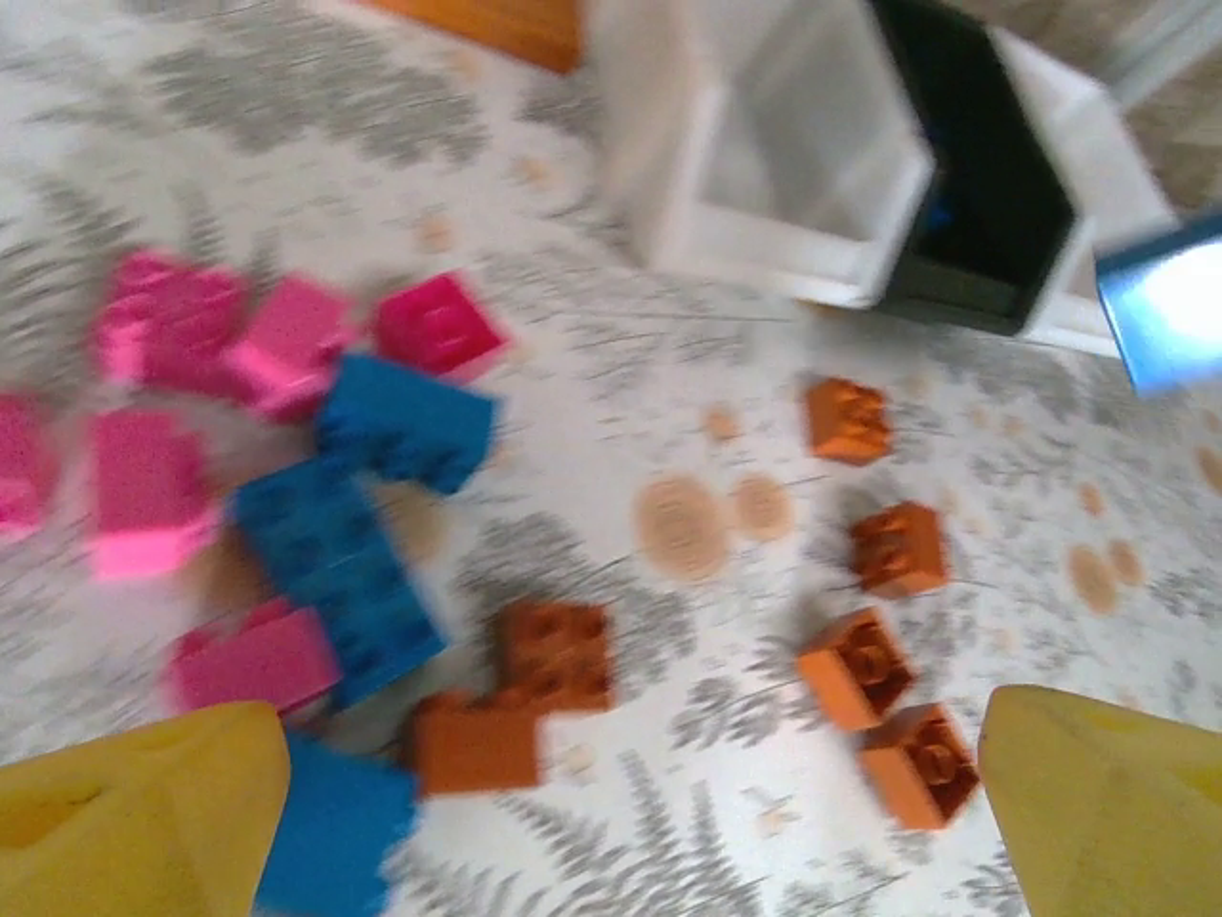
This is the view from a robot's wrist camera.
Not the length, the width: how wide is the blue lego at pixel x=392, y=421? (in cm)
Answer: 4.6
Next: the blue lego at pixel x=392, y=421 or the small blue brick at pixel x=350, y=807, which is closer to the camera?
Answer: small blue brick
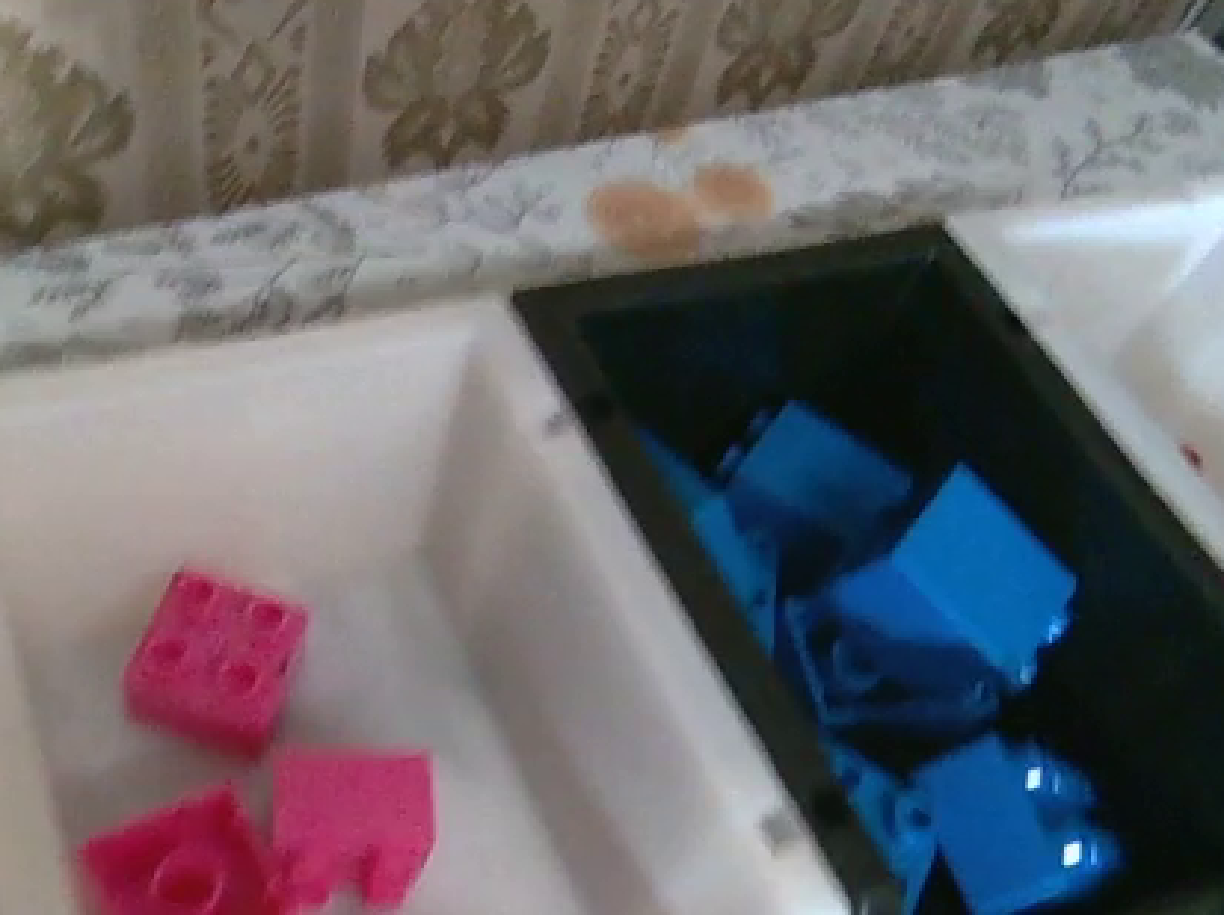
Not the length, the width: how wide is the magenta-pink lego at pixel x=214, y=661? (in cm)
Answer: 3.2
